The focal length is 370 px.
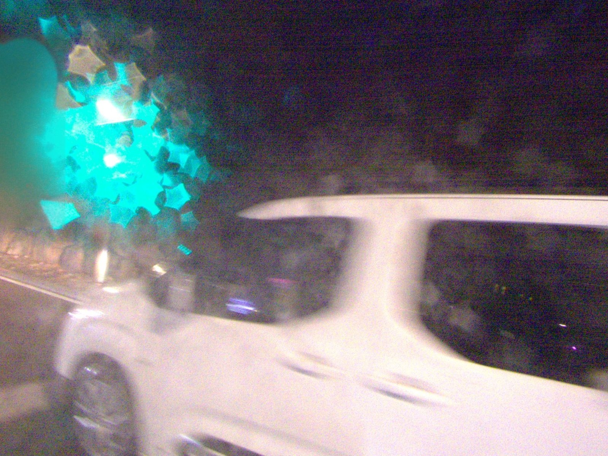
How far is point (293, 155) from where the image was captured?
36.6ft

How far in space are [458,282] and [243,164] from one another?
10.4 m

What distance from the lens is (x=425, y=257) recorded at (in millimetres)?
1532

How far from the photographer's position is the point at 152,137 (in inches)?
529

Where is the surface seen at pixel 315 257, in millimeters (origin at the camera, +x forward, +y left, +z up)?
(1775, -51, -133)

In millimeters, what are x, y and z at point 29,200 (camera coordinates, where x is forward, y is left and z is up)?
(10187, 7773, 751)

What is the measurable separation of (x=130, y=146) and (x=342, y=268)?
7287 millimetres

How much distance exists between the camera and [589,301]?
4.27ft

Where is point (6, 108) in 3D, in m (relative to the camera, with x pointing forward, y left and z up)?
(19.36, 15.96, 6.16)

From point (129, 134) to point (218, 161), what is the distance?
13.4 ft

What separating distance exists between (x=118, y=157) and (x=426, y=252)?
25.7 ft

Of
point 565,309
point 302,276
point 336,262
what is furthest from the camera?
point 302,276

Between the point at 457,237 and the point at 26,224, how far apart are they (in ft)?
38.6

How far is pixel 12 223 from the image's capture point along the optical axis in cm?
1017

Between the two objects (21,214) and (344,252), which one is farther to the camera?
(21,214)

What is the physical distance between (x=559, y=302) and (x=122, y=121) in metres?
8.09

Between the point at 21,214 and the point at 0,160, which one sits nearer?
the point at 21,214

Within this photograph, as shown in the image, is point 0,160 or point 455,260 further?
point 0,160

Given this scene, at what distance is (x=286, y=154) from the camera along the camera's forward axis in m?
11.0

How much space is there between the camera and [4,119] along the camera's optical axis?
59.4 feet

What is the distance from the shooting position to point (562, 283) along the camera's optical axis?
4.41ft

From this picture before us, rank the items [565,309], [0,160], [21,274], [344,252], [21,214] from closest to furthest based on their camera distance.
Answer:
1. [565,309]
2. [344,252]
3. [21,274]
4. [21,214]
5. [0,160]

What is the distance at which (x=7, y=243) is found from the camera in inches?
395
